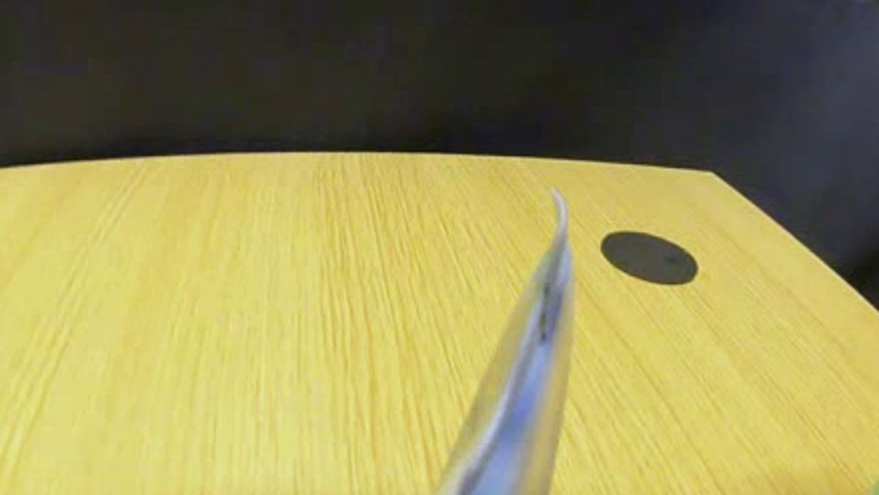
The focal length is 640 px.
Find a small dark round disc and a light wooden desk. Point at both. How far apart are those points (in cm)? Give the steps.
Small dark round disc: pixel (649, 257), depth ≈ 32.4 cm
Light wooden desk: pixel (153, 351), depth ≈ 21.3 cm
Offset in the image plane ≈ 21.7 cm
Depth offset = 32.4 - 21.3 = 11.1 cm
Distance = √(offset in the image plane² + depth offset²) = √(21.7² + 11.1²) = 24.4 cm
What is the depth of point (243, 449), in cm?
18.4
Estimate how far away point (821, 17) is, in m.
0.39
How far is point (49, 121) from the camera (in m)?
0.32
